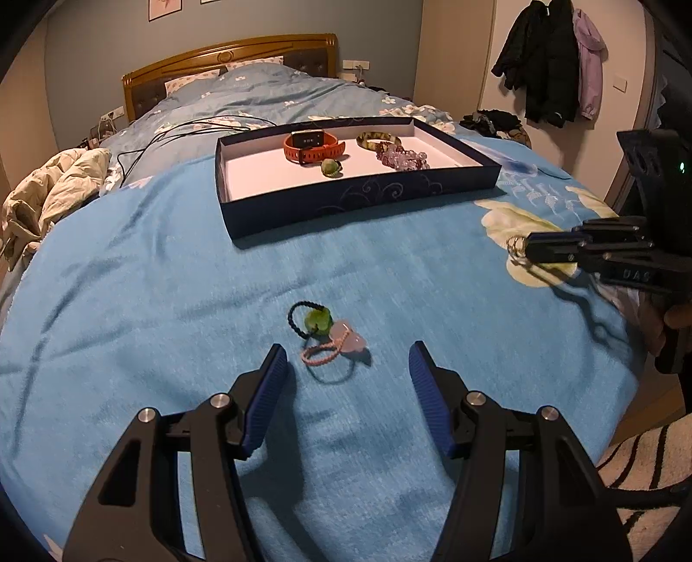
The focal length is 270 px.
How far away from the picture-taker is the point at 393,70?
194.6 cm

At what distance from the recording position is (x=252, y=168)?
0.886ft

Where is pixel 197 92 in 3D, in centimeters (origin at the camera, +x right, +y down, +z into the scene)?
(-97.5, -120.9, 119.4)

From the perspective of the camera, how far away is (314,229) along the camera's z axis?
0.198 m

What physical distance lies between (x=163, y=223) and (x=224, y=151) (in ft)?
0.461

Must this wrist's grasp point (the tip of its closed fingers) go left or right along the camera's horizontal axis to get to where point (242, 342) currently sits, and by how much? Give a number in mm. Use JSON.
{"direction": "left", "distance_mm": 56}

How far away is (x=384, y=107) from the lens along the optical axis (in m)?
0.881

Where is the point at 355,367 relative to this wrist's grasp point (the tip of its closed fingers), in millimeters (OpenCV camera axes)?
(4, 9, -4)

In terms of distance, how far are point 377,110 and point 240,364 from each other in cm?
103.9

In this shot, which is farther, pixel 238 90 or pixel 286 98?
pixel 238 90

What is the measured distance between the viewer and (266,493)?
80 millimetres

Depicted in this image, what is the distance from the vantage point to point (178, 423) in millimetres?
64

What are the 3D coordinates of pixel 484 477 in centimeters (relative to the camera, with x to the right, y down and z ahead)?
(3.2, 4.6, 4.3)

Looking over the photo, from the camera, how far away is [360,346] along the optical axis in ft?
0.438

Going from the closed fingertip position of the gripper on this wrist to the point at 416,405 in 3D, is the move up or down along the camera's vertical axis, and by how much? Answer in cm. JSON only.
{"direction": "down", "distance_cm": 2.5}

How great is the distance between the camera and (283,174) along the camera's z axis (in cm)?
25.9

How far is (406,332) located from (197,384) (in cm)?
11.5

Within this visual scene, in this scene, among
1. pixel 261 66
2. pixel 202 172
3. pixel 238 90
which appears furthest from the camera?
pixel 261 66

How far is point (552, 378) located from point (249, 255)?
8.50 inches

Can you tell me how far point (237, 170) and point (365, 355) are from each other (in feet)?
0.827

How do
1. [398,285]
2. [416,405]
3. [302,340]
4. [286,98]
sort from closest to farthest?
[416,405] < [302,340] < [398,285] < [286,98]

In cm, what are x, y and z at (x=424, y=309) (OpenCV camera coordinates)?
(4.6, 1.8, 15.3)

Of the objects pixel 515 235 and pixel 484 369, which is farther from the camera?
pixel 515 235

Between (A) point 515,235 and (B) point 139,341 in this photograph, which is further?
(A) point 515,235

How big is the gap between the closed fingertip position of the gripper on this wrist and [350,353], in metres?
0.003

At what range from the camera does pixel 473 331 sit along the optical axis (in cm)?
14.3

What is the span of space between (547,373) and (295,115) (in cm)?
103.1
